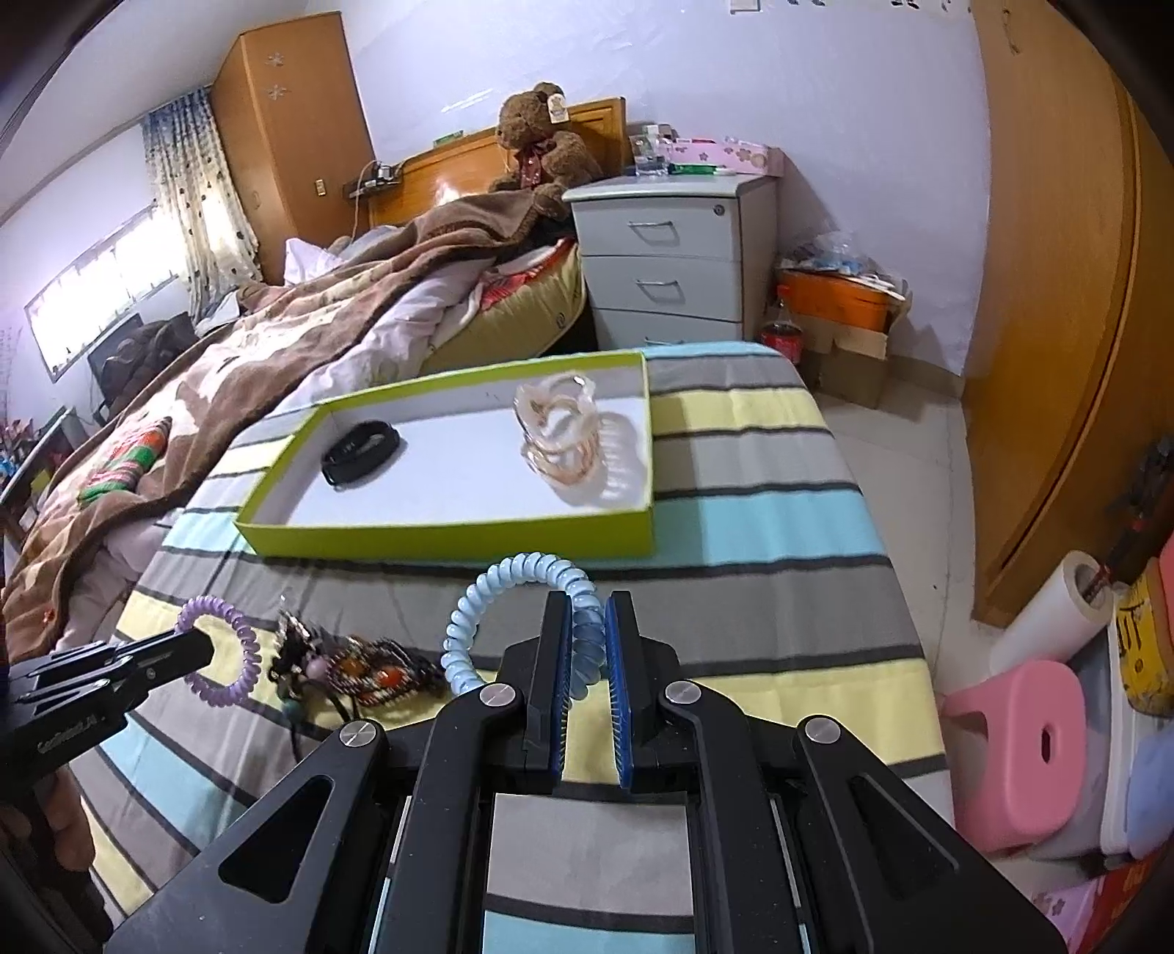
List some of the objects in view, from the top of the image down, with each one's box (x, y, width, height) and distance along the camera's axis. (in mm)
1. brown teddy bear: [489, 82, 114, 138], 930 mm
2. gray drawer cabinet: [564, 175, 213, 174], 855 mm
3. orange box: [778, 272, 111, 60], 915 mm
4. green and white box: [236, 351, 417, 210], 280 mm
5. clear spiral hair tie: [514, 372, 87, 115], 257 mm
6. black hair tie: [321, 420, 80, 67], 333 mm
7. beaded hair tie bundle: [267, 608, 178, 151], 178 mm

